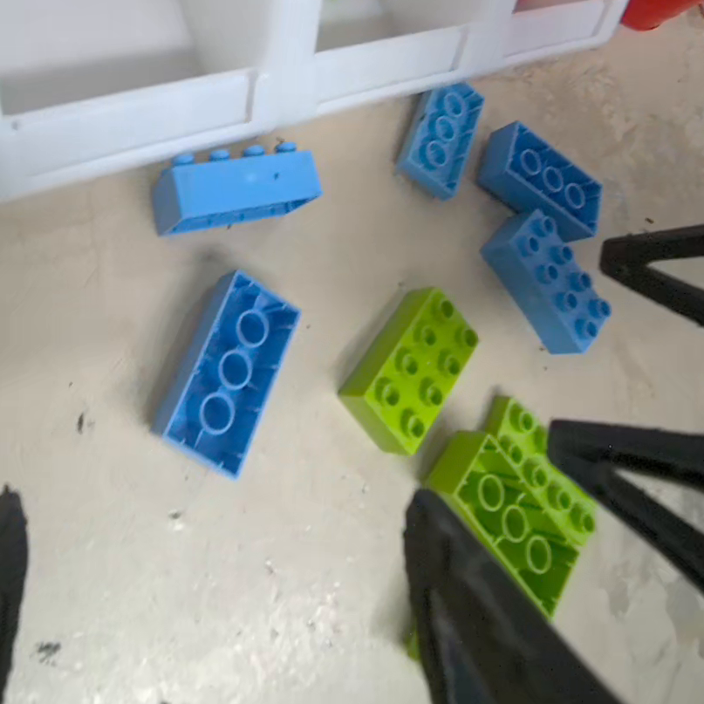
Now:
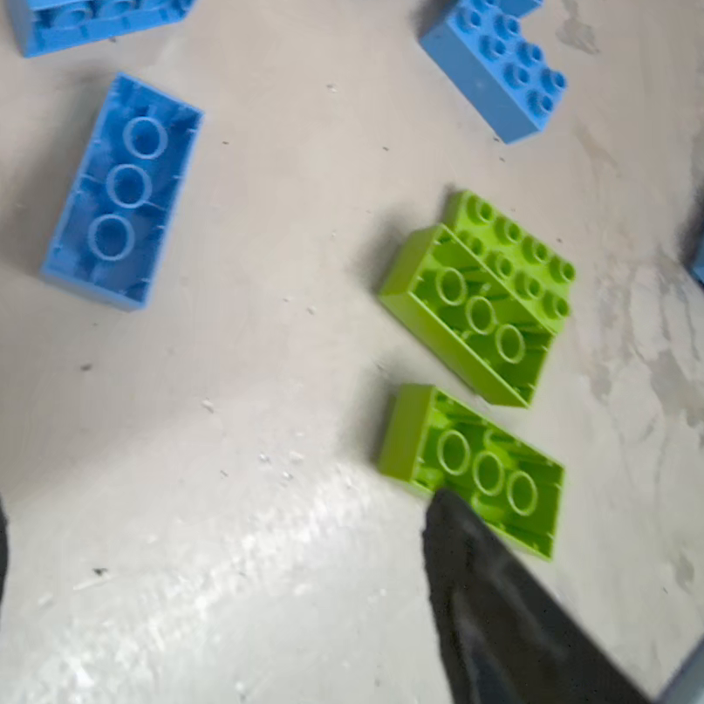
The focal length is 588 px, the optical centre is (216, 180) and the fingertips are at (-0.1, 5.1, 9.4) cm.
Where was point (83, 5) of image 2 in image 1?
[217, 210]
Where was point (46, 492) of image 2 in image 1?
[130, 622]
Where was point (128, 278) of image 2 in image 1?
[222, 448]
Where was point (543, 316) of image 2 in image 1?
[570, 528]
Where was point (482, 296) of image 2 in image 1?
[517, 504]
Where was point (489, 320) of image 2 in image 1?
[522, 528]
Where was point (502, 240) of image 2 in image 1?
[539, 449]
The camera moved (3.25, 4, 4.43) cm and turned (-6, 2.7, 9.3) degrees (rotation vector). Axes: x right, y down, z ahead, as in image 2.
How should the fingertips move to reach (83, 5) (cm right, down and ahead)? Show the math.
Same point in image 1: (217, 210)
Lens distortion: small, but non-square pixels can throw off triangulation
Depth by eye ≈ 19.0 cm
Right of the camera ≈ -4.3 cm
Down from the camera ≈ -5.3 cm
Offset = (right, down, depth) − fingertips = (-4.3, -5.3, 19.0) − (-0.1, 5.1, 9.4) = (-4.2, -10.4, 9.6) cm
Would the fingertips close on that exact spot? no
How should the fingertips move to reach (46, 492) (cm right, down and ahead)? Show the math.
Same point in image 1: (130, 622)
Lens distortion: small
Without the rotation = (130, 622) rotated by (6, -2.7, -9.3) degrees = (172, 544)
Parallax in x = 172 − 46 = 126 px
Pixels from centre = 172 − 216 = -44 px
Depth = (focal length × move right − pixels from centre × move ahead) / parallax = (588 × 3.25 − (-44) × 4.43) / 126 = (1911 − (-194.92)) / 126 = 2105.92 / 126 = 16.7 cm
Right of the camera ≈ -4.8 cm
Down from the camera ≈ 8.3 cm
Offset = (right, down, depth) − fingertips = (-4.8, 8.3, 16.7) − (-0.1, 5.1, 9.4) = (-4.7, 3.2, 7.3) cm
Would the fingertips close on that exact spot? no
